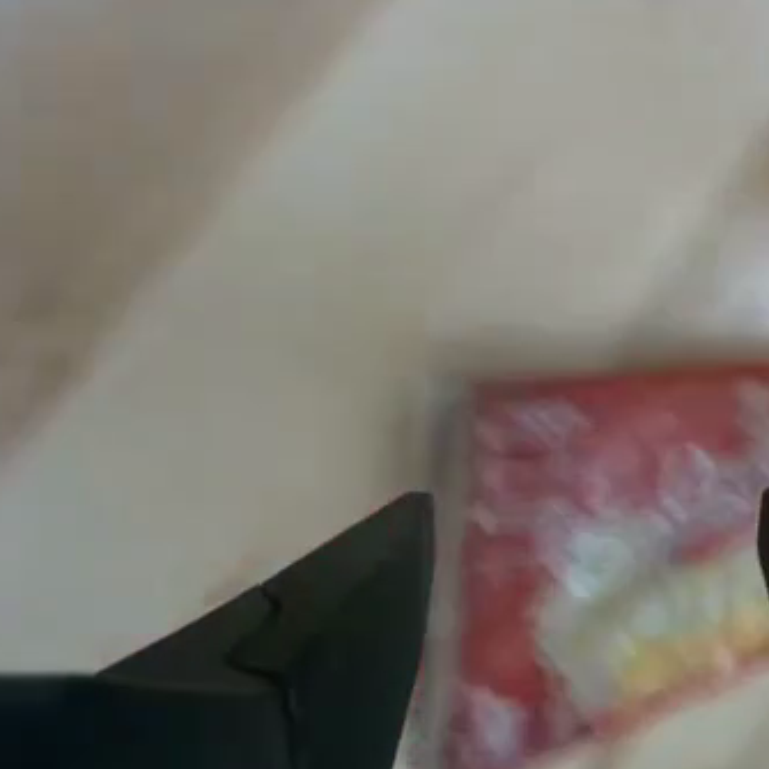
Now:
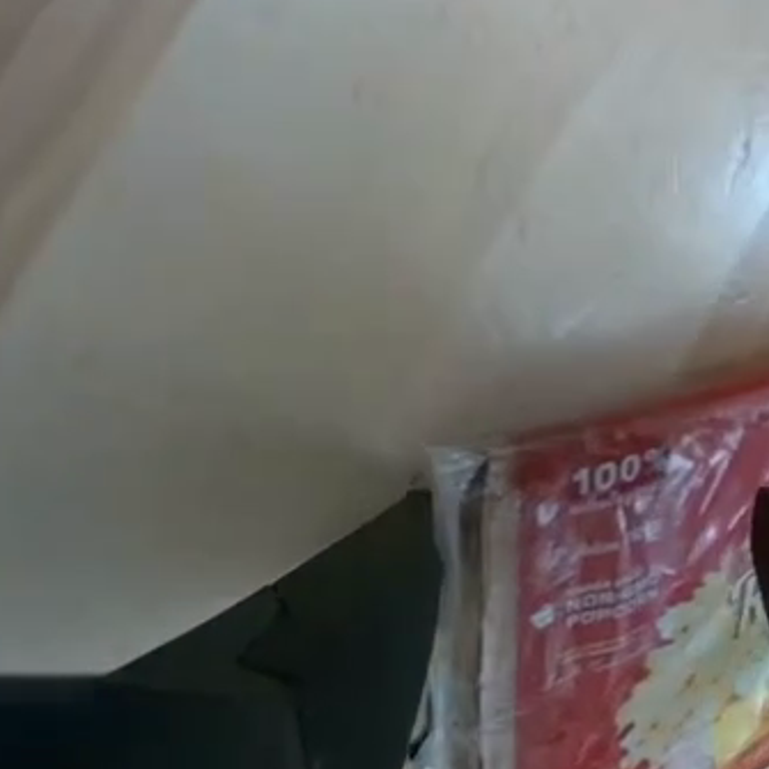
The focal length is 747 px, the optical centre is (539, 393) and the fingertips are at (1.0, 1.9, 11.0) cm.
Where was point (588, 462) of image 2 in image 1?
[528, 409]
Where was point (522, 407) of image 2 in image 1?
[483, 359]
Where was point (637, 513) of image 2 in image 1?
[561, 452]
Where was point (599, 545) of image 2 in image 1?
[531, 472]
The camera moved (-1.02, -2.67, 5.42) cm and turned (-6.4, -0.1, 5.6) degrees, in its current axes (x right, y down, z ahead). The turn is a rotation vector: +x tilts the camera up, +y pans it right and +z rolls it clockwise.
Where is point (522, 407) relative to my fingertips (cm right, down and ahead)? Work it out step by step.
In image 1: (483, 359)
Lens distortion: small
Corrected for the turn = (483, 359) rotated by (6.4, 0.1, -5.6) degrees = (477, 280)
Parallax in y = 280 − 407 = -127 px
Pixels from centre = 280 − 393 = -113 px
Depth = (focal length × move down − pixels from centre × move ahead) ÷ parallax = (747 × (-2.67) − (-113) × 5.42) ÷ (-127) = (-1994.49 − (-612.46)) ÷ (-127) = -1382.03 ÷ (-127) = 10.9 cm
Right of the camera = (x − centre x) × depth ÷ focal length = (522 − 539) × 10.9 ÷ 747 = -0.2 cm
Down from the camera = (y − centre y) × depth ÷ focal length = (407 − 393) × 10.9 ÷ 747 = 0.2 cm
Offset = (right, down, depth) − fingertips = (-0.2, 0.2, 10.9) − (1.0, 1.9, 11.0) = (-1.2, -1.7, -0.1) cm
Would closing now pinch that exact spot? maybe
